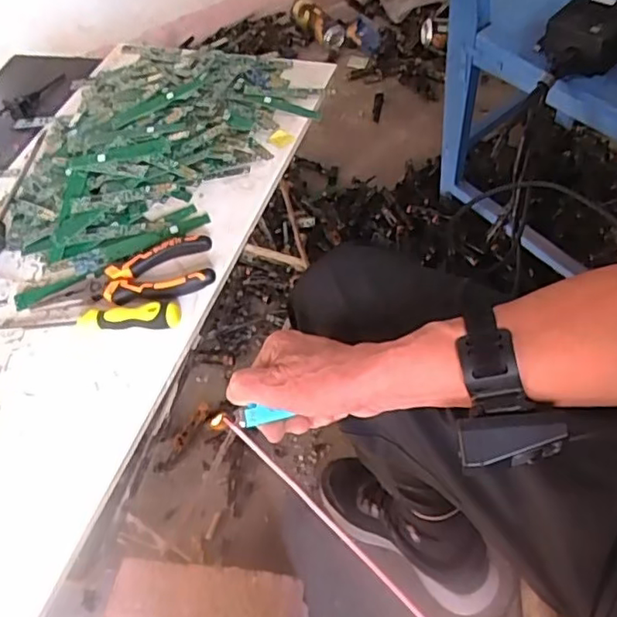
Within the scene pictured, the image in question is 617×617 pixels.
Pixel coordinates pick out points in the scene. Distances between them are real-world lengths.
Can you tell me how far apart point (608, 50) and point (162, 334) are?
1.675 feet

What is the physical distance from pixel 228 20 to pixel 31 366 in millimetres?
1052

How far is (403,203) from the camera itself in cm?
97.0

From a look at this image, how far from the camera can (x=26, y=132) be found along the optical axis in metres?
0.689

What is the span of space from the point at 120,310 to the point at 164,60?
0.343 metres

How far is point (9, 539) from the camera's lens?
42.7 cm

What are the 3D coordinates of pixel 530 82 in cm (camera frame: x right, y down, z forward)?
(25.6, -26.0, 65.7)

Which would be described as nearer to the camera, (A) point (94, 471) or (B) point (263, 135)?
(A) point (94, 471)

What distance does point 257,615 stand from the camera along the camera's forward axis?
2.275 feet

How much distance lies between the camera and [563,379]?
0.364m

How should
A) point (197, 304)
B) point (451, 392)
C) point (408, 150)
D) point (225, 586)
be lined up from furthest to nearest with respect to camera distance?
point (408, 150), point (225, 586), point (197, 304), point (451, 392)

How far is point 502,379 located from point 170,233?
32.6 cm

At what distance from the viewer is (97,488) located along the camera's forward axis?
0.446m

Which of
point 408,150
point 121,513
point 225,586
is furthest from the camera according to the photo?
point 408,150

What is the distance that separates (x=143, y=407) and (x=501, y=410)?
0.268 meters

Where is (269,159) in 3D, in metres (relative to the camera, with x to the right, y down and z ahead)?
(-0.037, -0.148, 0.593)

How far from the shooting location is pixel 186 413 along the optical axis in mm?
946

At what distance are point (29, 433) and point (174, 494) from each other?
451mm

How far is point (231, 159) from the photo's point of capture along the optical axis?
592mm

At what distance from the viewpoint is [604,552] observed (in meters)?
0.386

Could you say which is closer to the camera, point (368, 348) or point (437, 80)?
point (368, 348)

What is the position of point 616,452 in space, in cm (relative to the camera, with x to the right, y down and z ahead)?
(20.3, 9.4, 37.9)

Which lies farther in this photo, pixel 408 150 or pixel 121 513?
pixel 408 150
